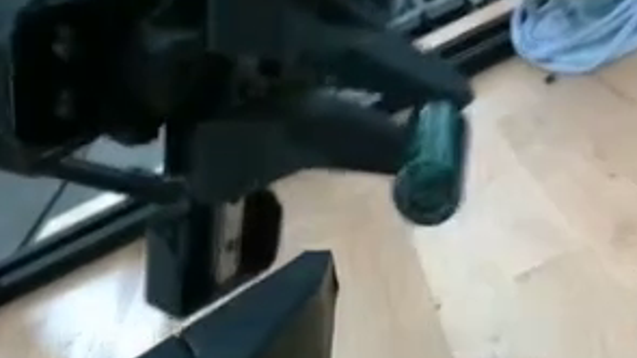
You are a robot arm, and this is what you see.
Query: What is the distance between the point at (407, 214) and the point at (435, 1), measured point to point, in cm? Roughly is fine. Say it as you would aloud.
Result: Two hundred nineteen centimetres.
Query: How much larger is the depth of the point at (592, 274) than that of the point at (407, 214), in cm? Roughly is fine. Say it as you would aloud.
Result: Nineteen centimetres.
Query: Give me the range from the camera to the green bottle at (426, 162). Measure in cm. Roughly is fine. Say it as you would aloud.
Result: Sixteen centimetres.
Query: Which object has the greater depth, the point at (435, 1) or the point at (24, 333)?
Result: The point at (435, 1).
Query: Depth of the point at (495, 244) from the viewer, in cm? Roughly is fine. Say it as you would aloud.
Result: Forty-two centimetres.
Query: Distance of the point at (24, 333) relative to the green bottle at (426, 162), in cm? Roughly is fine. Say it as you would aloud.
Result: Fifty-eight centimetres.
Query: Now find how far the point at (495, 244) is from the point at (348, 328). Measure in cm. Roughly is fine. Say it as you would aloud.
Result: Ten centimetres.
